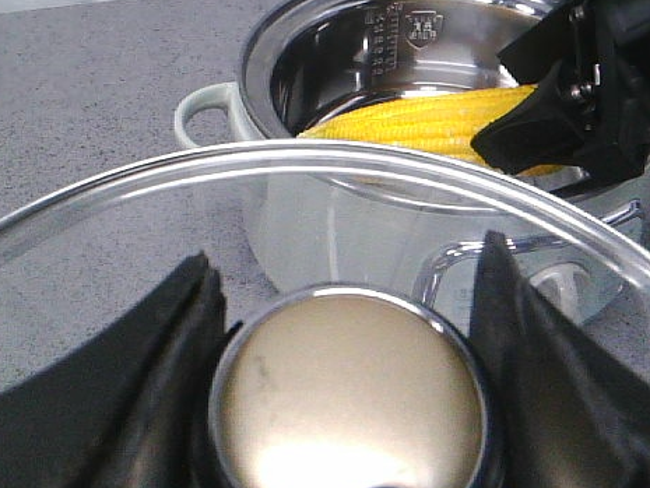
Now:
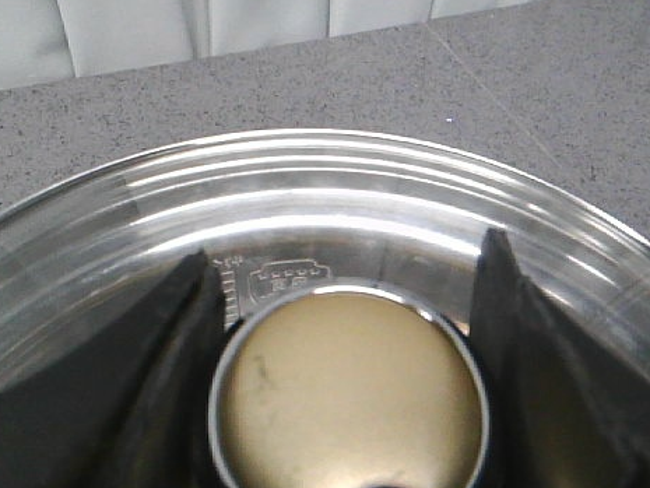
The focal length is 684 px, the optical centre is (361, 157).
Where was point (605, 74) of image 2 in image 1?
out of view
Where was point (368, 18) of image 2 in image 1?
out of view
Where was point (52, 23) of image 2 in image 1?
out of view
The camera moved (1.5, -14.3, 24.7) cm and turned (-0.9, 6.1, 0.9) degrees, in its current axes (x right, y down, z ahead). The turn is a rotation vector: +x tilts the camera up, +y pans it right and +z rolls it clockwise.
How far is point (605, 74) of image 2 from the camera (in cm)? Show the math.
In image 1: out of view, so can't triangulate
Depth ≈ 53.4 cm
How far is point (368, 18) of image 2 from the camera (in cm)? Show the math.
In image 1: out of view, so can't triangulate
Depth ≈ 55.4 cm
